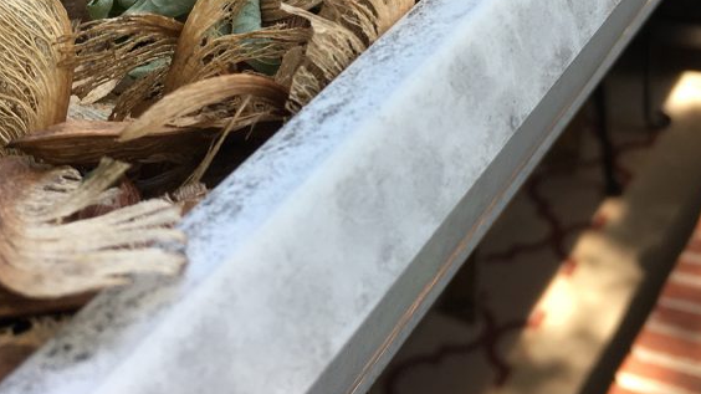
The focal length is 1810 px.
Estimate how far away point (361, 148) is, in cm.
28.6
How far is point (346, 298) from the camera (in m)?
0.28
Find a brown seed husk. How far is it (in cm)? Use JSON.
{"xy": [164, 123], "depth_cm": 30.1}
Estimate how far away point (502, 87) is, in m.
0.31
